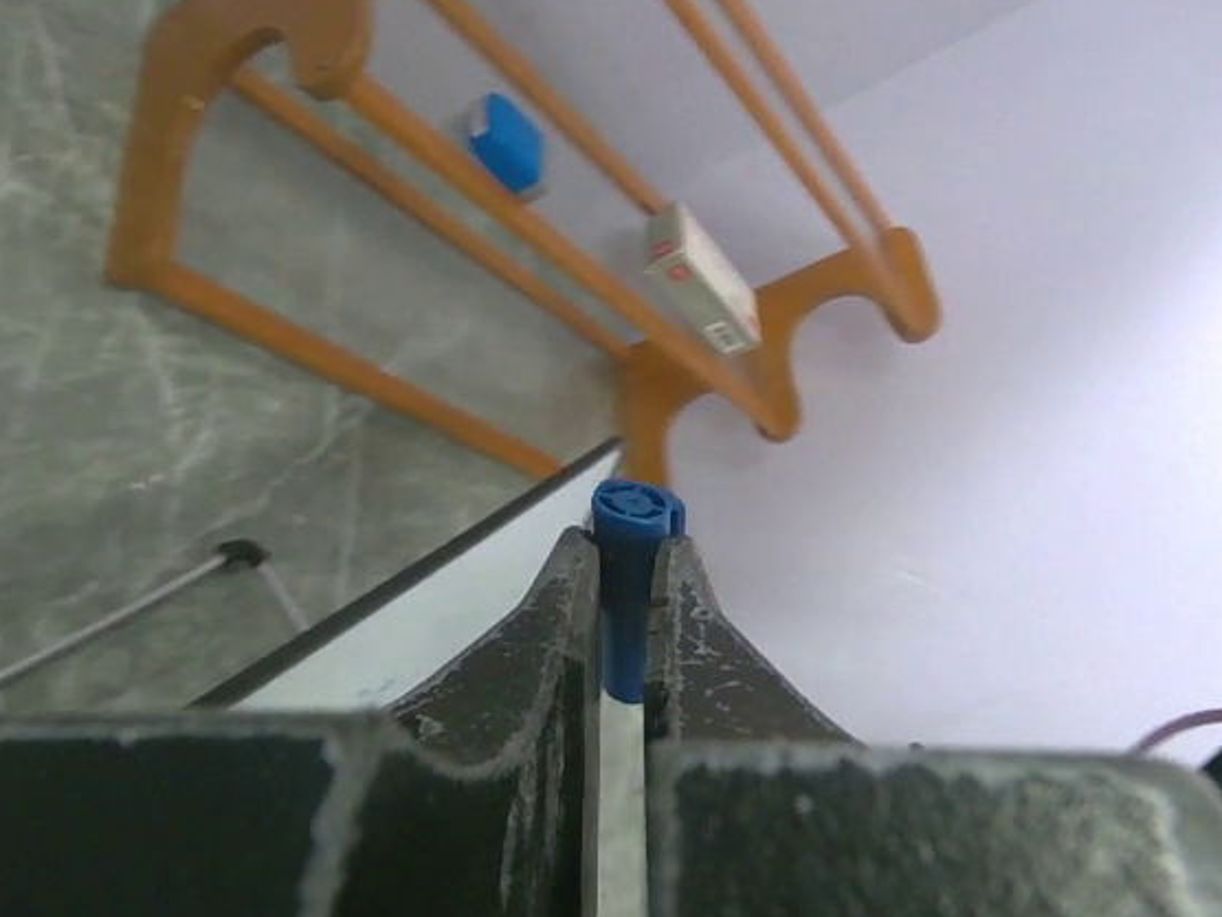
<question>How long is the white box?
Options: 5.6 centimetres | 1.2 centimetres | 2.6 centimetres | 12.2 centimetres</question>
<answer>12.2 centimetres</answer>
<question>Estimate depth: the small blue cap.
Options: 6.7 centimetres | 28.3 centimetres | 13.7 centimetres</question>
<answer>13.7 centimetres</answer>
